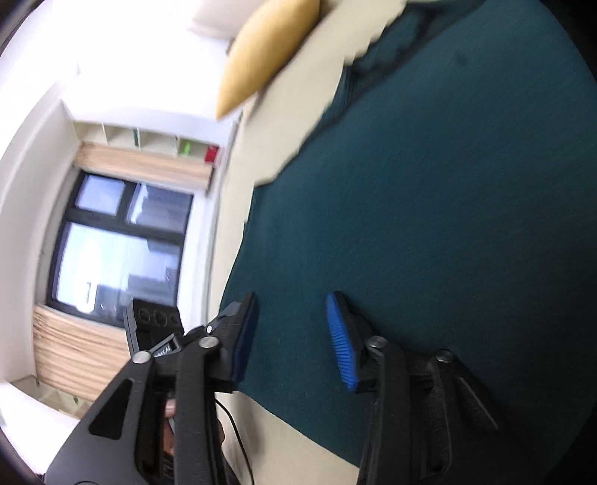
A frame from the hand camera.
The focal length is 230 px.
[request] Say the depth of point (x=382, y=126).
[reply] ~114 millimeters
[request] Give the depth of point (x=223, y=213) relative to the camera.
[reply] ~564 millimeters
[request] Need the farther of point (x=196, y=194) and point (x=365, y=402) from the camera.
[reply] point (x=196, y=194)
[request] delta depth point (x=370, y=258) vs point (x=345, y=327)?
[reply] ~22 millimeters
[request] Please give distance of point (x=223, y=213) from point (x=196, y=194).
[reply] ~1937 millimeters
